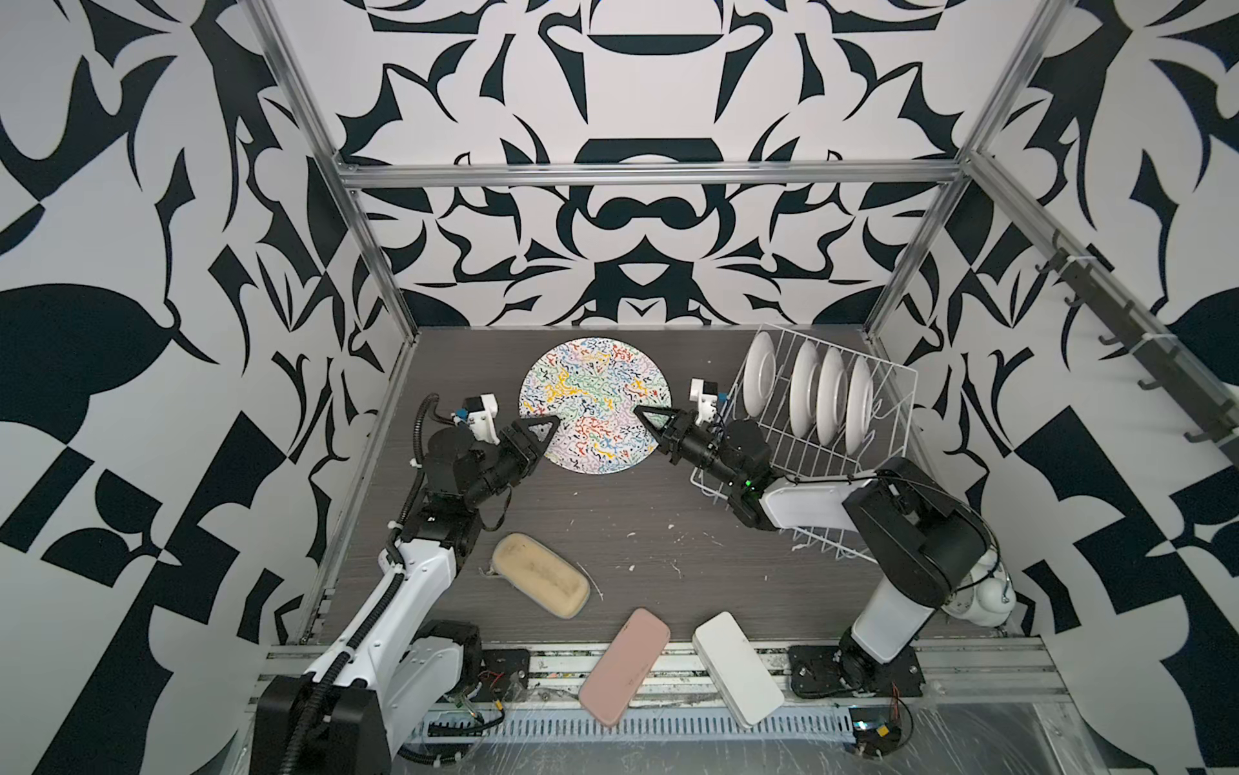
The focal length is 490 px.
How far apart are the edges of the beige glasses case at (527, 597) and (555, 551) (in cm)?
8.2
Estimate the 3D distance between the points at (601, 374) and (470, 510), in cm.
32.8
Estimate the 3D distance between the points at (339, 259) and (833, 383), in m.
0.994
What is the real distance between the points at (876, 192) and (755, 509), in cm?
73.3
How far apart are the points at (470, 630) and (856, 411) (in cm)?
75.1
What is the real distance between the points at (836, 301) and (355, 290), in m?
1.130
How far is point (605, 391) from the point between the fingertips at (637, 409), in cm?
6.4
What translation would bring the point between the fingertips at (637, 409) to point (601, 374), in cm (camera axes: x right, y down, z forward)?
-6.2, -6.1, 2.6
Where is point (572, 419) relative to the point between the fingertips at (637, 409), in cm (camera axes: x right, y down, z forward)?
-10.9, 1.5, -1.9
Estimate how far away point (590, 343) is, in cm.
88.4
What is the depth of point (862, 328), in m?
1.281
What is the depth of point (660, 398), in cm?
84.4
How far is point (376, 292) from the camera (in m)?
1.158
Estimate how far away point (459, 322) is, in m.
1.277
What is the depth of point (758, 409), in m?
1.015
